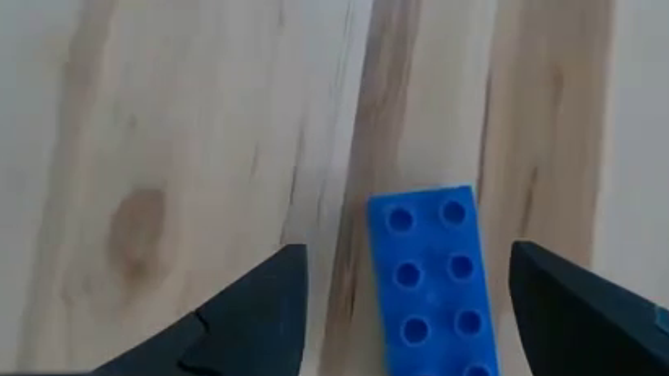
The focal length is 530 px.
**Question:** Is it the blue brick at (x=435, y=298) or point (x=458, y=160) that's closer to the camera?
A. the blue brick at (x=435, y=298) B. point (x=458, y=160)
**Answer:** A

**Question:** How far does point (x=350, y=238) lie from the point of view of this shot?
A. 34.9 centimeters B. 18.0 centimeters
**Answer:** B

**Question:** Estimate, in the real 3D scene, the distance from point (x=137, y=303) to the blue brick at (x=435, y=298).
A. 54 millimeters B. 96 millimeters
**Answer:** B

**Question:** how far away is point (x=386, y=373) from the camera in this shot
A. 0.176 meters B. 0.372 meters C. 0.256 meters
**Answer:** A

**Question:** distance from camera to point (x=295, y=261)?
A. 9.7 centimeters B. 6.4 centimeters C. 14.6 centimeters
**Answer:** A

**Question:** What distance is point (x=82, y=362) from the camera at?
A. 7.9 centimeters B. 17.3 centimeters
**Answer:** B

